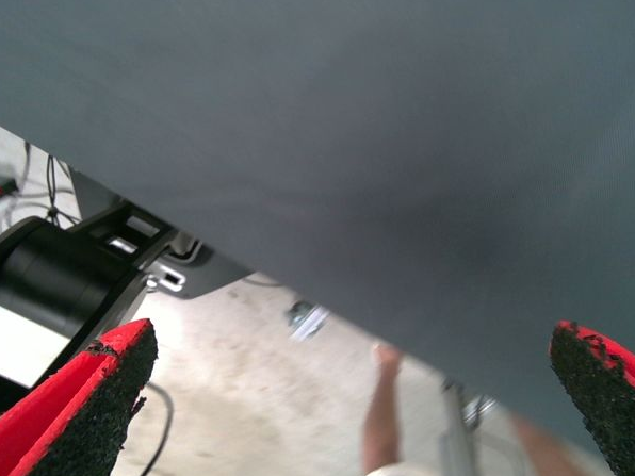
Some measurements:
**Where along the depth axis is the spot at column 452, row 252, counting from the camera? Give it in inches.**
10

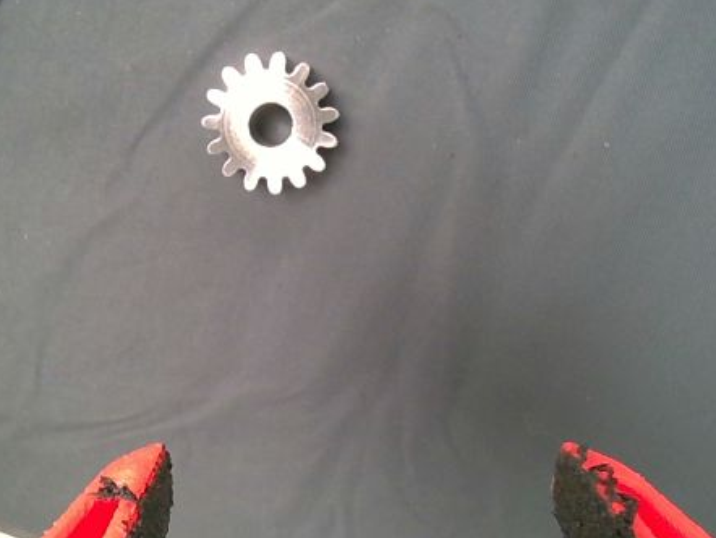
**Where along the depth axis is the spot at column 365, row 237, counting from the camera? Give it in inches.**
11

